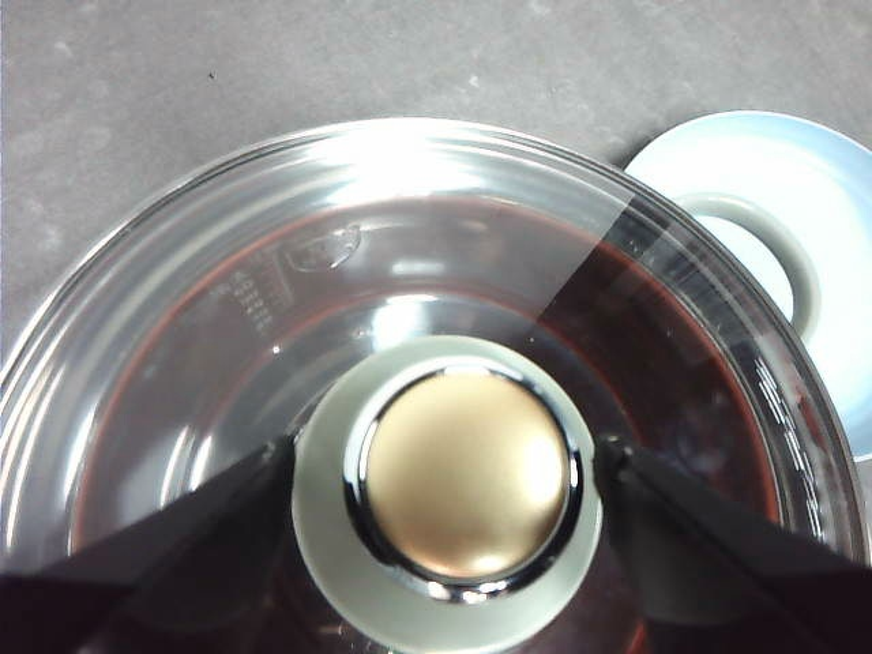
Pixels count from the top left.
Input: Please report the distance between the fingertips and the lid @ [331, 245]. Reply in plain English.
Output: roughly 0.103 meters
